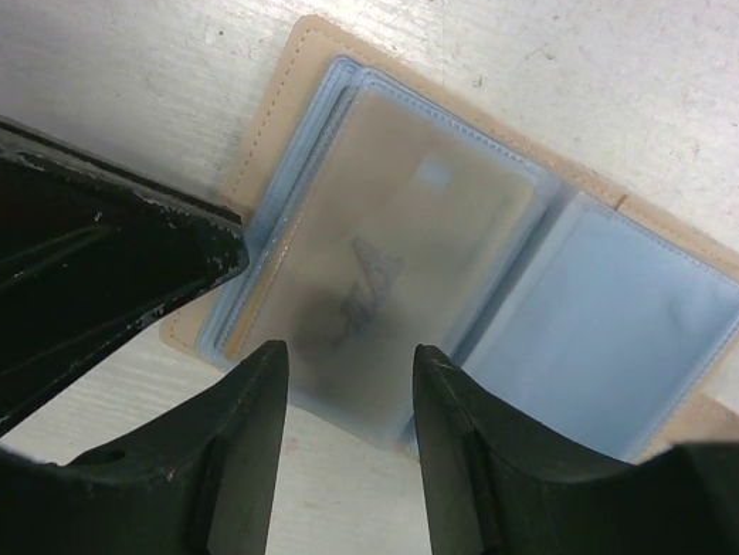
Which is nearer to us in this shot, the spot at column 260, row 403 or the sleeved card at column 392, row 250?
The spot at column 260, row 403 sits closer.
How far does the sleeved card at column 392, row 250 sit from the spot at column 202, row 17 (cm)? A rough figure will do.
The distance is about 8 cm.
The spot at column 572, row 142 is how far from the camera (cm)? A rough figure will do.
Roughly 16 cm from the viewpoint.
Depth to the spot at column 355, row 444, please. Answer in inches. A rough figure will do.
Roughly 7 in.
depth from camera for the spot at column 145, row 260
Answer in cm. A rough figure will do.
Roughly 12 cm.
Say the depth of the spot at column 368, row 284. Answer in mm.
Depth: 163 mm.
